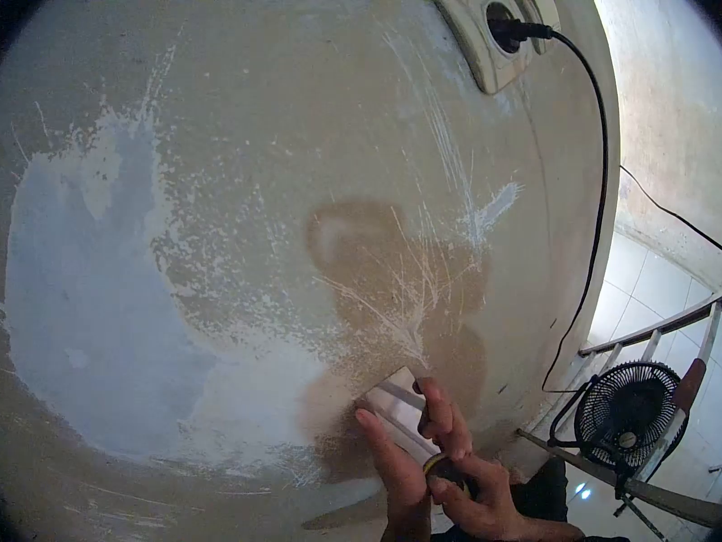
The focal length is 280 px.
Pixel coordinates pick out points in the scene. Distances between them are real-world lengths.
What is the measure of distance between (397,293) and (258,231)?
94 millimetres

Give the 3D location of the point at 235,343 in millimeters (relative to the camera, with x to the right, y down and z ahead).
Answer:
(-63, 36, 127)

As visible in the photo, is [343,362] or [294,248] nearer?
[294,248]

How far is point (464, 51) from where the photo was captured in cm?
11.5

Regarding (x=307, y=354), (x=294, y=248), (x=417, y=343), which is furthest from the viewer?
(x=417, y=343)

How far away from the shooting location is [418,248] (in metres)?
0.17

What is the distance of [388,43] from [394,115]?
1.53 inches

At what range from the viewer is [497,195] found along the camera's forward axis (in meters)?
0.18

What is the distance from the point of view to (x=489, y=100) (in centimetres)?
14.0

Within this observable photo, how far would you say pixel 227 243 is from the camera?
0.346 feet

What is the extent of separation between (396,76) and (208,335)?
6.02 inches

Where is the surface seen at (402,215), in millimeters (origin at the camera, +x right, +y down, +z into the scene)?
(22, -30, 147)

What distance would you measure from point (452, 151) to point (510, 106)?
0.233ft

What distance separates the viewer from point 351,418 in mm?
209

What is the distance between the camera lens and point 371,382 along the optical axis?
0.653 feet

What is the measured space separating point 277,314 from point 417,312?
0.330 ft

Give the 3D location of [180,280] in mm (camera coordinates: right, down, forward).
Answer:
(-76, 3, 100)

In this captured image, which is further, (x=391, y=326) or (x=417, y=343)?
(x=417, y=343)

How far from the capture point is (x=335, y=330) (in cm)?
15.8

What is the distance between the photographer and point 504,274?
242mm

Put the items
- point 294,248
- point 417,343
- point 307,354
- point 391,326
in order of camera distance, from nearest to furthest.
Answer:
point 294,248 < point 307,354 < point 391,326 < point 417,343

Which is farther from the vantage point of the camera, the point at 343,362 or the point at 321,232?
the point at 343,362

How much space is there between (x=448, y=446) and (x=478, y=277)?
0.478 ft
